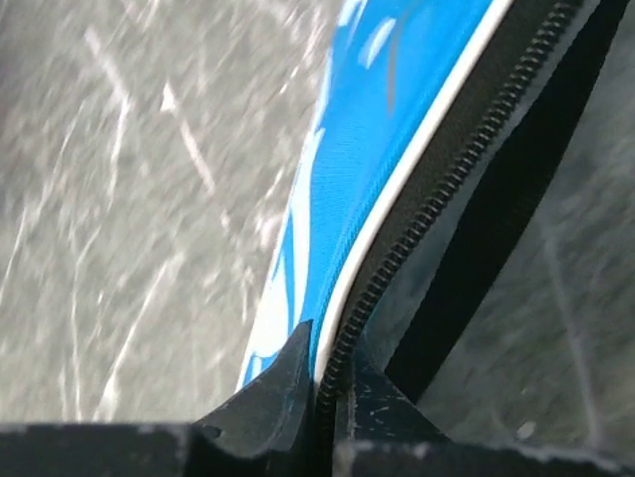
From this vantage point, how far off is the spot at pixel (x=498, y=252)?
Answer:
9.1 inches
From this vantage point, how far off is the spot at pixel (x=380, y=70)?
Answer:
6.0 inches
From this vantage point, how far off is the spot at pixel (x=71, y=135)?
Answer:
15.8 inches
From this vantage point, how far off is the spot at pixel (x=206, y=201)?
Answer:
12.6 inches
